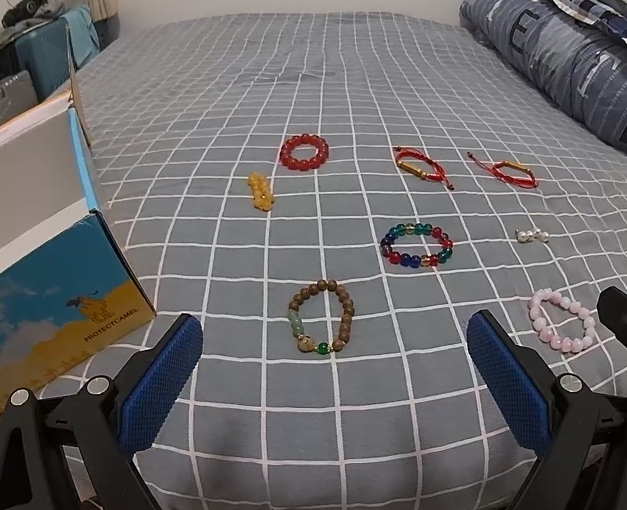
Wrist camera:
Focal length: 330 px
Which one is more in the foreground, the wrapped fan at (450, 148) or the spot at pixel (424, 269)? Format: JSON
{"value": null}
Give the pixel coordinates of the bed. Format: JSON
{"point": [336, 81]}
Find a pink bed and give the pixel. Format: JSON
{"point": null}
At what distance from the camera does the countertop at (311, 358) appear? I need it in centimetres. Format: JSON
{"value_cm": null}
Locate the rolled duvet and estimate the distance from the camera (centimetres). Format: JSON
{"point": [587, 59], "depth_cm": 45.4}
